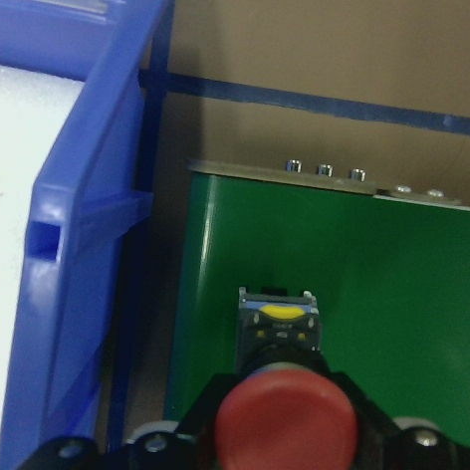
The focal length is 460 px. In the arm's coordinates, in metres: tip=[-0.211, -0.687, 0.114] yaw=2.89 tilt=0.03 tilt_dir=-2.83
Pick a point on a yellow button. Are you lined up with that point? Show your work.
Yellow button: pixel (284, 313)
Going straight down, the gripper lands at: (277, 398)
Error right in the picture ≈ 0.004 m
Error up in the picture ≈ 0.027 m
Picture right, in the arm's axes = (cos(yaw), sin(yaw)) = (cos(2.89), sin(2.89)) = (-0.969, 0.249)
Picture up, in the arm's axes = (-sin(yaw), cos(yaw)) = (-0.249, -0.969)
Move = error right × picture right + error up × picture up = 0.004 × (-0.969, 0.249) + 0.027 × (-0.249, -0.969) = (-0.011, -0.025) m
New position = tip + move = (-0.211, -0.687) + (-0.011, -0.025) = (-0.222, -0.712) m
Distance to move = √((-0.011)² + (-0.025)²) = 0.027 m
Lined up (within 0.02 m)? 0.027 ≥ 0.02, so no
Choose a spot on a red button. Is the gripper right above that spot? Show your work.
Red button: pixel (289, 419)
Going straight down, the gripper lands at: (277, 398)
Error right in the picture ≈ 0.000 m
Error up in the picture ≈ 0.012 m, after correcting for the viewing angle (in raw pixels, the point is below the landing spot)
Picture right, in the arm's axes = (cos(yaw), sin(yaw)) = (cos(2.89), sin(2.89)) = (-0.969, 0.249)
Picture up, in the arm's axes = (-sin(yaw), cos(yaw)) = (-0.249, -0.969)
Move = error right × picture right + error up × picture up = 0.000 × (-0.969, 0.249) + 0.012 × (-0.249, -0.969) = (-0.003, -0.012) m
New position = tip + move = (-0.211, -0.687) + (-0.003, -0.012) = (-0.214, -0.699) m
Distance to move = √((-0.003)² + (-0.012)²) = 0.012 m
Lined up (within 0.02 m)? 0.012 < 0.02, so yes
